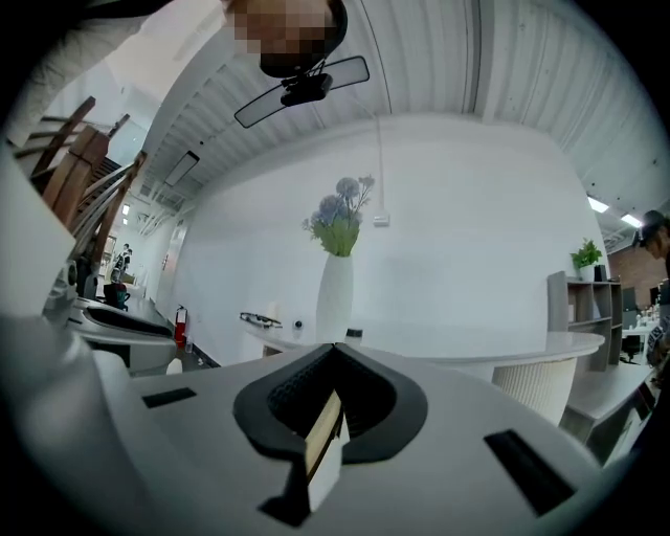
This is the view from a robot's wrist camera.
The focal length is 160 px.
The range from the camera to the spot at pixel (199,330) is 1.3 m.
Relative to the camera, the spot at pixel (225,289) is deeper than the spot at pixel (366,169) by 0.2 m.
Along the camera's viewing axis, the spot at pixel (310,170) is 1.3 m out.
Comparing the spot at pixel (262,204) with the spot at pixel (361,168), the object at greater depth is the spot at pixel (262,204).
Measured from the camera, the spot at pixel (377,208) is 1.0 m away.
